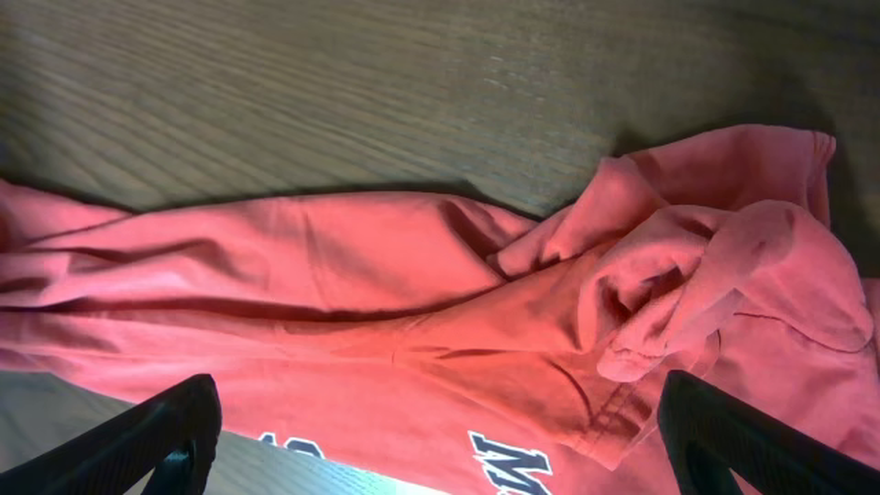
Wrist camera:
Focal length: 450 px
[INFO] measured depth of the fabric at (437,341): 23 centimeters
